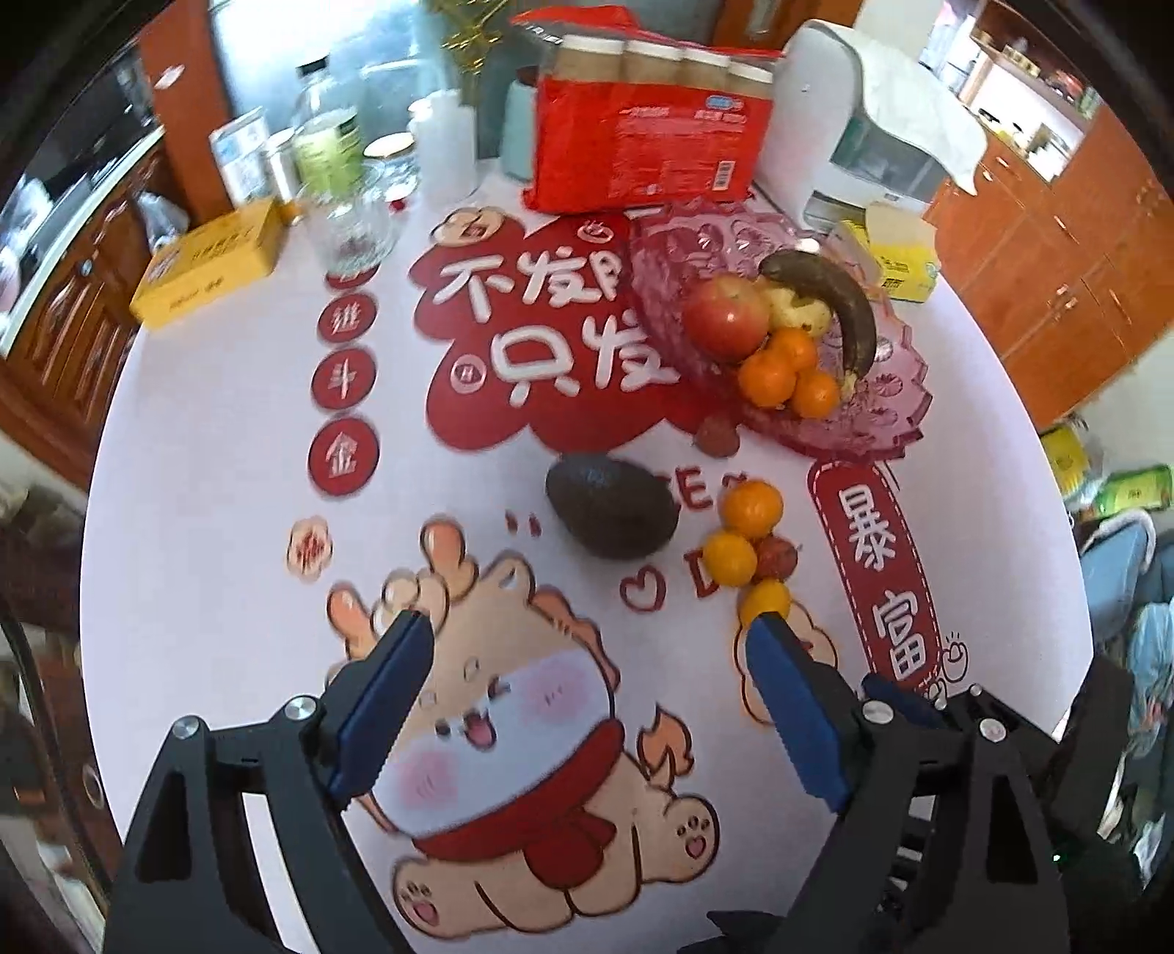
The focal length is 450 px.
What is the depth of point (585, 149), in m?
0.325
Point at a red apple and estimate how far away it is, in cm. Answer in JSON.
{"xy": [727, 312], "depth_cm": 29.4}
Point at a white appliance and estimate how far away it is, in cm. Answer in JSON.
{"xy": [825, 164], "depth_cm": 34.8}
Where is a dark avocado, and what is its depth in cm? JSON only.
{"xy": [613, 505], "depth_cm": 23.2}
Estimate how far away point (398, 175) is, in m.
0.367
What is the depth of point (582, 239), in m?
0.386
